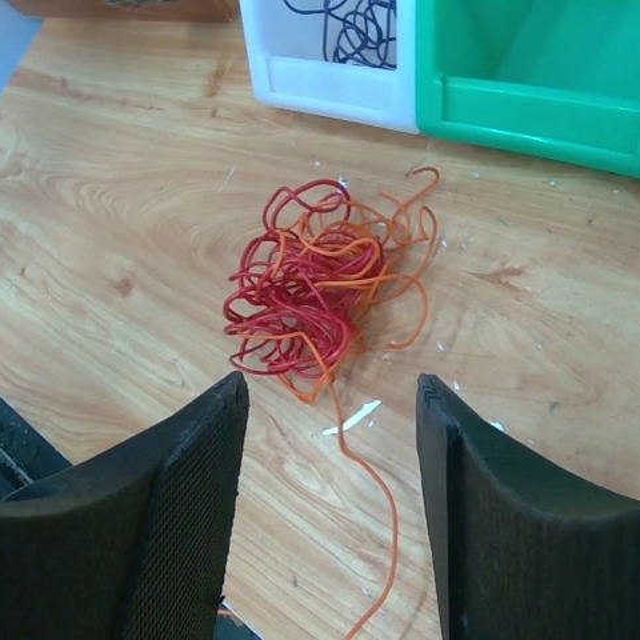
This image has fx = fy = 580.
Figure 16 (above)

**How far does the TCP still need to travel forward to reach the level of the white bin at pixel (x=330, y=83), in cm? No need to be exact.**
Around 22 cm forward.

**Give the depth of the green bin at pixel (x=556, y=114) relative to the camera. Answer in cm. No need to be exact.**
That's 24 cm.

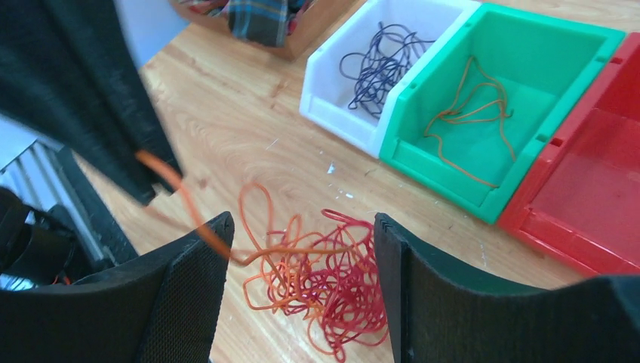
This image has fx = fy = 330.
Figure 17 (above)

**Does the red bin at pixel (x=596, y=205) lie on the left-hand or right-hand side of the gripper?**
Right, no doubt.

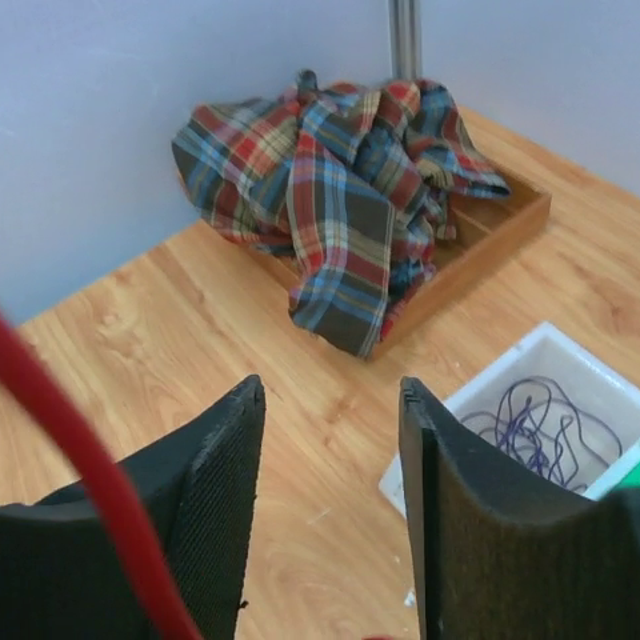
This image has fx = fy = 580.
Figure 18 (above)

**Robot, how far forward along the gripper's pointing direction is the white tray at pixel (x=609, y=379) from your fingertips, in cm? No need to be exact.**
Roughly 16 cm ahead of the tips.

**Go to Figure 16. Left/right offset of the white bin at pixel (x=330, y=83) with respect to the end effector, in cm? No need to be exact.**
Something like 1 cm left.

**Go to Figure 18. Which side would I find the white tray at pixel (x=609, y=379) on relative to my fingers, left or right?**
Should be right.

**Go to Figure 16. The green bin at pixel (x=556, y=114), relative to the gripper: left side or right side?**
I'd say right.

